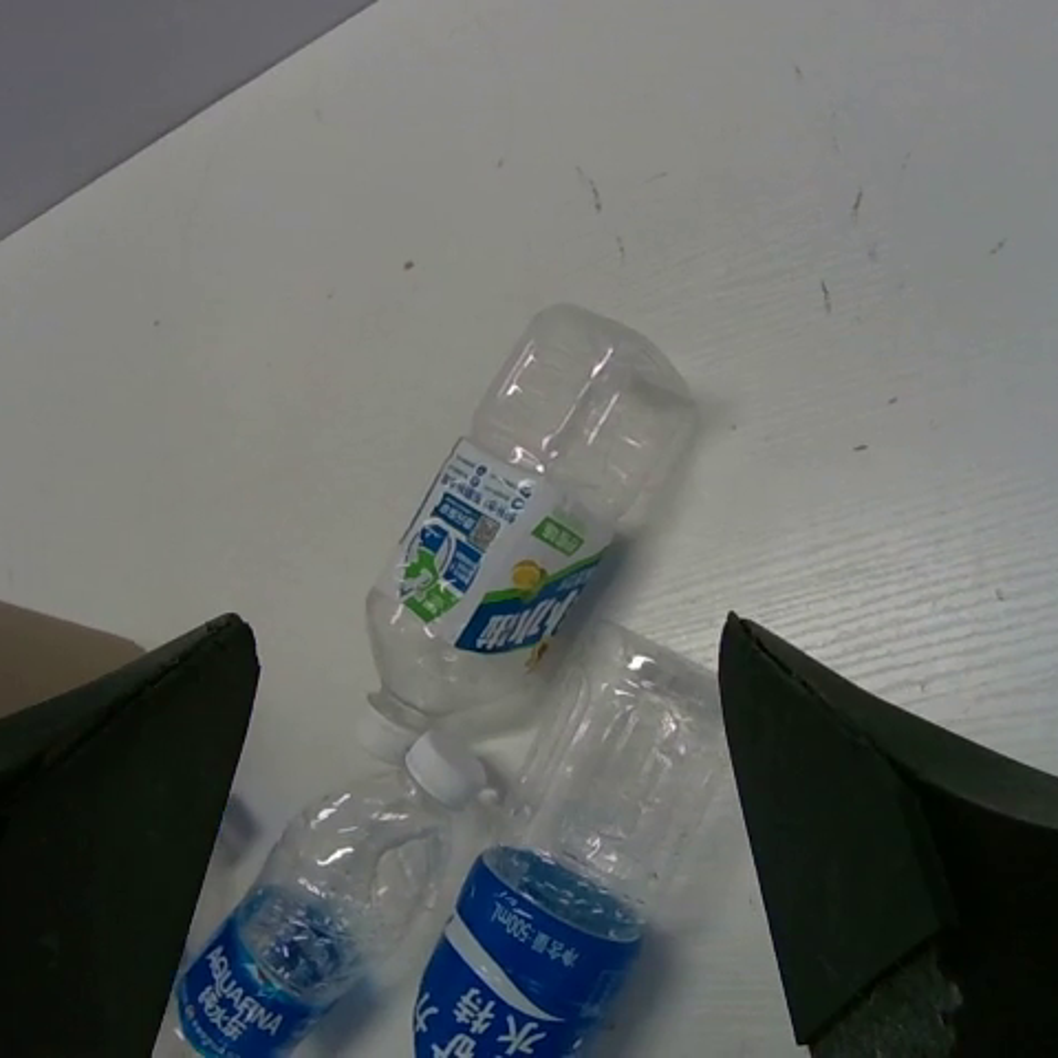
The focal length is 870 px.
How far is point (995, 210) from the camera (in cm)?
32.8
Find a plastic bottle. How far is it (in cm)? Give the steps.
Position in the image: (349, 880)
Endpoints: (269, 856), (386, 953)
Size in the image = sqrt((386 - 269)^2 + (953 - 856)^2) = 152 px
Physical size ≈ 6.2 cm
Distance = focal length * physical size / size in the image = 870 * 6.2 / 152 = 35.5 cm
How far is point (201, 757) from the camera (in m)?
0.12
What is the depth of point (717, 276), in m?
0.38
